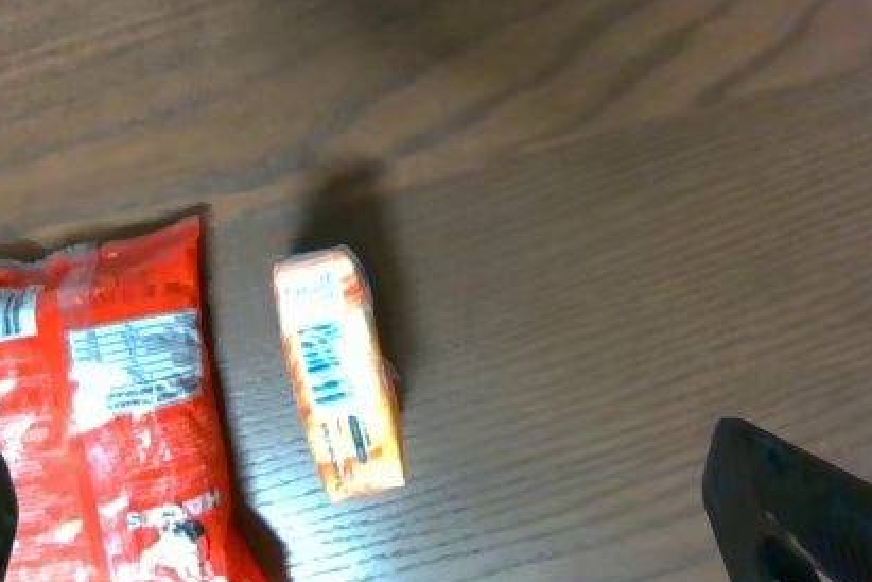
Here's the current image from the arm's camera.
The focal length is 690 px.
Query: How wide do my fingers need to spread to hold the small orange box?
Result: 28 millimetres.
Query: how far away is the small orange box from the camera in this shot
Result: 208 millimetres.
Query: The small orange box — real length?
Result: 77 millimetres.
